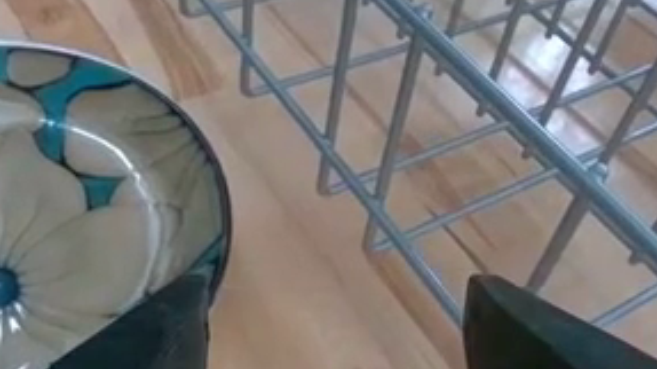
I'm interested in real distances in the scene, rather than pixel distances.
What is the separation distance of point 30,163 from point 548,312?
286 millimetres

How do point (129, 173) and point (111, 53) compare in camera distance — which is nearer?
point (129, 173)

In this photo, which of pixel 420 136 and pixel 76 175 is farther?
pixel 420 136

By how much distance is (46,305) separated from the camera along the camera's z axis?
0.28 meters

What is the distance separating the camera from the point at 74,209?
31.5 cm

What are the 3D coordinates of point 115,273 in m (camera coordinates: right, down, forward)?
(-0.086, 0.036, 0.296)

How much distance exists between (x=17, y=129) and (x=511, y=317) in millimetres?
302

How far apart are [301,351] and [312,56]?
0.19 meters

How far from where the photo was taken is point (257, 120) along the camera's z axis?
0.39 meters

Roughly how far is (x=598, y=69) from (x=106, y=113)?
0.28 meters

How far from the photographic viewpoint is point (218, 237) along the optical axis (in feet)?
0.96

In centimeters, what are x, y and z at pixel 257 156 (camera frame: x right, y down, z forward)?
(-3.6, -1.4, 37.3)

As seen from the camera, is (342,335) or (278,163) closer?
(342,335)

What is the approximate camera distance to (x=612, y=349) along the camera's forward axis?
8.2 centimetres

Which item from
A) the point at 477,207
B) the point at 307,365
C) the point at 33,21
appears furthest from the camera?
the point at 33,21

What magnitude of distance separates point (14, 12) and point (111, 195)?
0.555ft

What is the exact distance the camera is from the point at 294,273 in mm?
329

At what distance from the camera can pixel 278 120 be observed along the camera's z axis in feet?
1.29

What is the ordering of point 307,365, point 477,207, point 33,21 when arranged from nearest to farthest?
point 307,365
point 477,207
point 33,21

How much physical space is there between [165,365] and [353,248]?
0.874ft

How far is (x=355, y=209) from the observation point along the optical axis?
357 millimetres

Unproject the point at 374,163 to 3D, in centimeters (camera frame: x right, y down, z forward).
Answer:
(2.2, -1.0, 37.8)

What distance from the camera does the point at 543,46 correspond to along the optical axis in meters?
0.46
